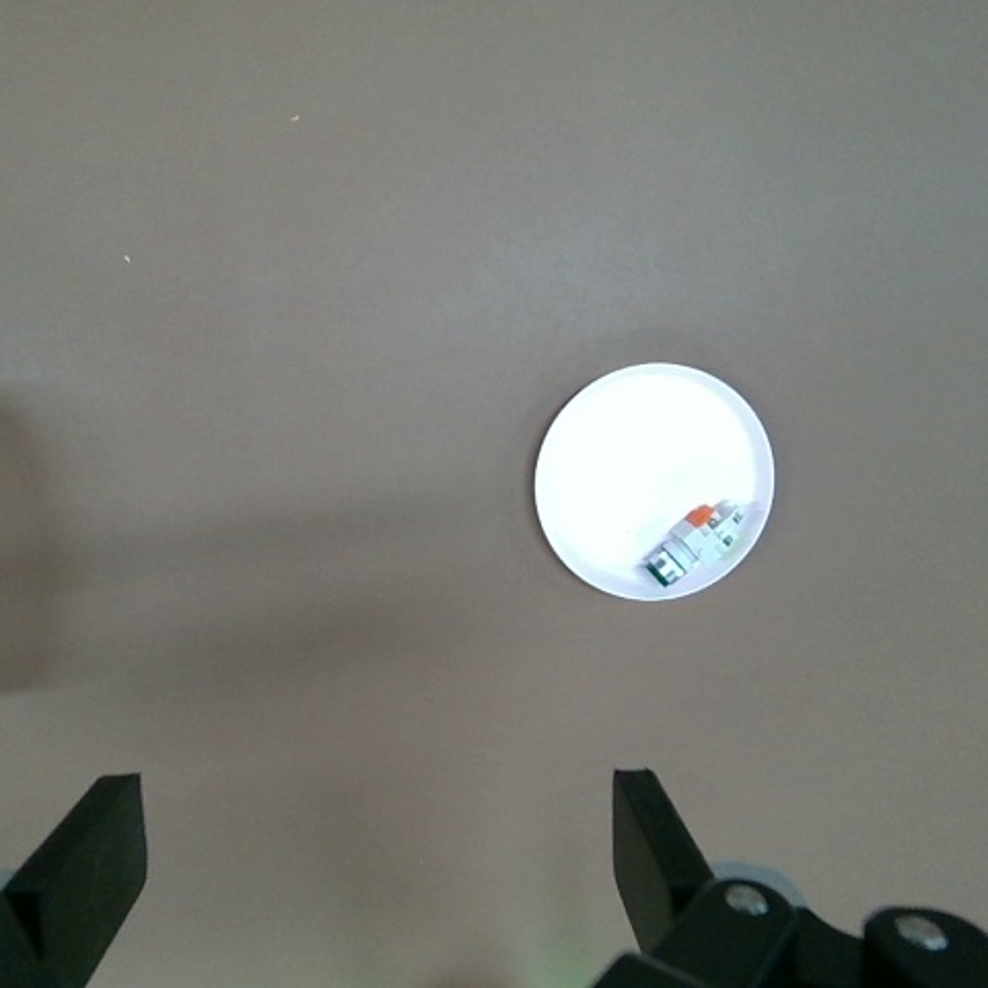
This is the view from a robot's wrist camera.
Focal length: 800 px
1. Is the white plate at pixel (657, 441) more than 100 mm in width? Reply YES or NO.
YES
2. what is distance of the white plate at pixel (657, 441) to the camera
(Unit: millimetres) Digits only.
622
